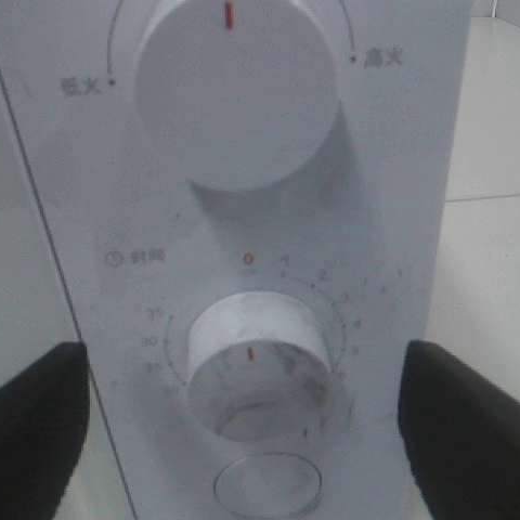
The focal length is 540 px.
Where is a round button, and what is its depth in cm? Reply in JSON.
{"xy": [269, 483], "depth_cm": 17.9}
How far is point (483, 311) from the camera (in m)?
0.318
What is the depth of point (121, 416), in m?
0.160
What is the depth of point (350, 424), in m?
0.165
